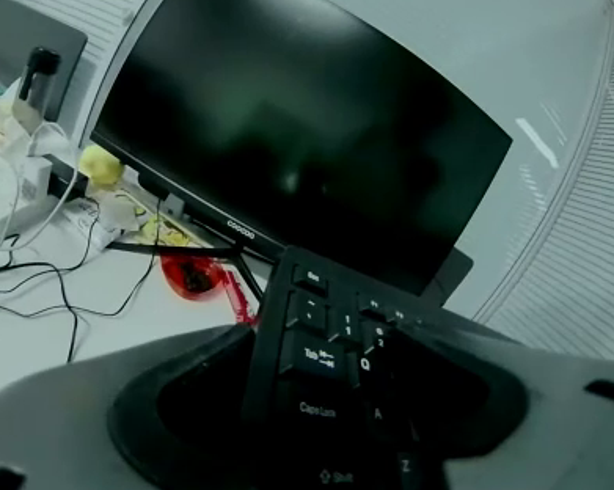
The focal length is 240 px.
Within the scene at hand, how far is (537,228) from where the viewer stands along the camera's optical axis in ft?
1.836

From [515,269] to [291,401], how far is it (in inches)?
33.25

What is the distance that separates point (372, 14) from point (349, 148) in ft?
1.247

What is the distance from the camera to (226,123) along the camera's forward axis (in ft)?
0.972

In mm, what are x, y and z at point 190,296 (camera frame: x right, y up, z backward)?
(-166, -76, -327)

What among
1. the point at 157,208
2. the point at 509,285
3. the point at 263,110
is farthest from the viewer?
the point at 509,285

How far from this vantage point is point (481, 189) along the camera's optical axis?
32.2 cm

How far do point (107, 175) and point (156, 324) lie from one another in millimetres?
312

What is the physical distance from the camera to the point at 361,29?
9.72 inches

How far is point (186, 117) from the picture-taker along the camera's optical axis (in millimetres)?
293

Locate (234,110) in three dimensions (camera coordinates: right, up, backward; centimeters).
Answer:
(-10.3, 18.3, -29.0)

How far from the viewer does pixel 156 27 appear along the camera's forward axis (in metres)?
0.243

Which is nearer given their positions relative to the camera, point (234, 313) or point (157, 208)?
point (234, 313)

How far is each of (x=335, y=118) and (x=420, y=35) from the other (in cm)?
37.9

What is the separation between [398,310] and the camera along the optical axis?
5.07 inches

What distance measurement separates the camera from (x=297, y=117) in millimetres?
293

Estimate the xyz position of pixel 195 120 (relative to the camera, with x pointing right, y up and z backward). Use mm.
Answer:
(-163, 173, -294)

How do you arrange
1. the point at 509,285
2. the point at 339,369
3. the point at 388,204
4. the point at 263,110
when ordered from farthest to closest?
the point at 509,285 → the point at 388,204 → the point at 263,110 → the point at 339,369

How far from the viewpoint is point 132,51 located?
0.833 ft

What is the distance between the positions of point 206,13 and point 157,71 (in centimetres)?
11.4

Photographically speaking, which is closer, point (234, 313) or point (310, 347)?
point (310, 347)

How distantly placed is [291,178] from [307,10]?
0.250 meters

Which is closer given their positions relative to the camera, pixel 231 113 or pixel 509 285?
pixel 231 113
